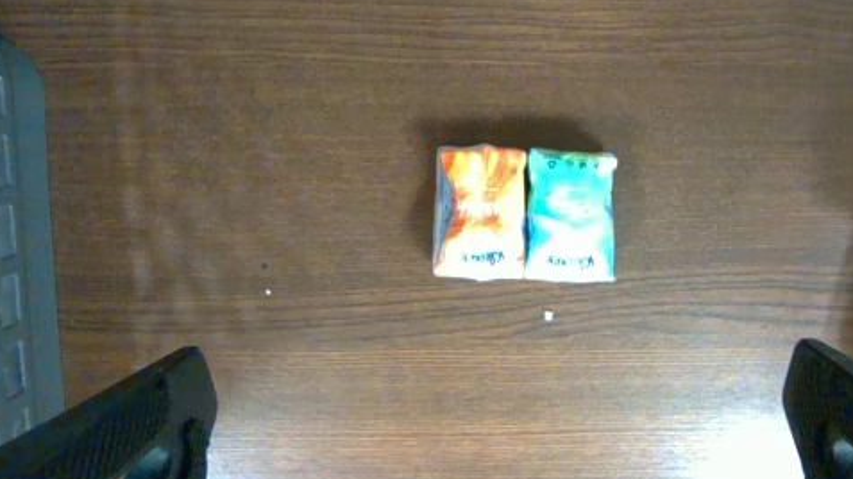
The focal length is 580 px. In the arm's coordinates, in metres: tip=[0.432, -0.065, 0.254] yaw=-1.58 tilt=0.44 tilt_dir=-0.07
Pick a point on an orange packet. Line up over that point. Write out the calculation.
Orange packet: at (480, 195)
Spot straight below the gripper: (490, 223)
Gap right in the image ~ -0.005 m
Gap up in the image ~ 0.016 m
Image right, in the arm's axes = (cos(yaw), sin(yaw)) = (cos(-1.58), sin(-1.58)) = (-0.009, -1.000)
Image up, in the arm's axes = (-sin(yaw), cos(yaw)) = (1.000, -0.009)
Move = gap right * image right + gap up * image up = -0.005 * (-0.009, -1.000) + 0.016 * (1.000, -0.009) = (0.016, 0.005) m
Target = tip + move = (0.432, -0.065) + (0.016, 0.005) = (0.448, -0.060) m
Distance to move = sqrt(0.016**2 + 0.005**2) = 0.017 m
Already lined up (within 0.02 m)? 0.017 < 0.02, so yes
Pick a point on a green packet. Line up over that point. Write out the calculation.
Green packet: at (571, 176)
Spot straight below the gripper: (490, 223)
Gap right in the image ~ 0.045 m
Gap up in the image ~ 0.027 m
Image right, in the arm's axes = (cos(yaw), sin(yaw)) = (cos(-1.58), sin(-1.58)) = (-0.009, -1.000)
Image up, in the arm's axes = (-sin(yaw), cos(yaw)) = (1.000, -0.009)
Move = gap right * image right + gap up * image up = 0.045 * (-0.009, -1.000) + 0.027 * (1.000, -0.009) = (0.027, -0.045) m
Target = tip + move = (0.432, -0.065) + (0.027, -0.045) = (0.459, -0.110) m
Distance to move = sqrt(0.027**2 + (-0.045)**2) = 0.052 m
Already lined up (within 0.02 m)? 0.052 >= 0.02, so no
